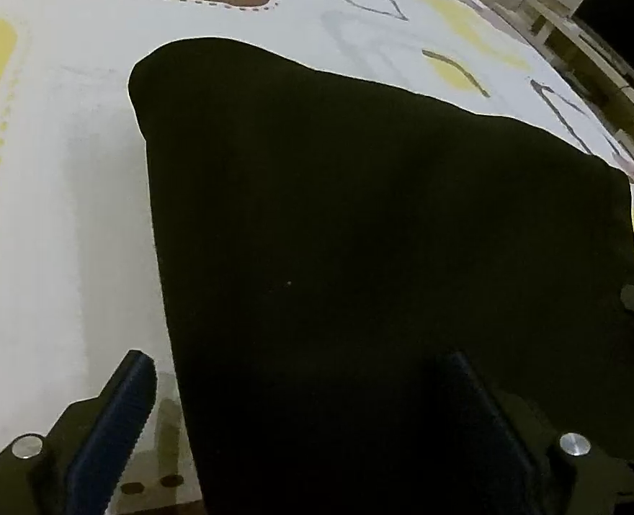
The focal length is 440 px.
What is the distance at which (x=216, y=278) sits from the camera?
0.426ft

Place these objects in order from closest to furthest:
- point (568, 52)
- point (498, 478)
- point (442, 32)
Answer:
1. point (498, 478)
2. point (442, 32)
3. point (568, 52)

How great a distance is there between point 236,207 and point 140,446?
0.080 m

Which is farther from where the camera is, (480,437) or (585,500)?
(480,437)

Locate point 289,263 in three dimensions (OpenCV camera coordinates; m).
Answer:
(-0.008, 0.002, 0.135)

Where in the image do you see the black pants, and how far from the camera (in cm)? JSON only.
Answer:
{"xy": [383, 246], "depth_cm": 15.2}

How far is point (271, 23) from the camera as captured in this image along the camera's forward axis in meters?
0.339

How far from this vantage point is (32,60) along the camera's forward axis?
0.193 m

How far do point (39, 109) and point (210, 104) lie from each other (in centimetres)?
10.1

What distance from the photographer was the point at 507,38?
830mm

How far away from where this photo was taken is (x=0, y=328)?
4.59 inches

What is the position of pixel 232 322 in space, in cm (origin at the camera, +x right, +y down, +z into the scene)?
(-2.4, 1.9, 12.5)

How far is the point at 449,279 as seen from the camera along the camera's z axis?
0.160 m

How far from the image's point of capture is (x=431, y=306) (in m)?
0.151

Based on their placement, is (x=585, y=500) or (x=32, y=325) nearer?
(x=585, y=500)

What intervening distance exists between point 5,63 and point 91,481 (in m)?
0.230

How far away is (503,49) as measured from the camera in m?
0.713

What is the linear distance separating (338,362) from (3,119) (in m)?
0.185
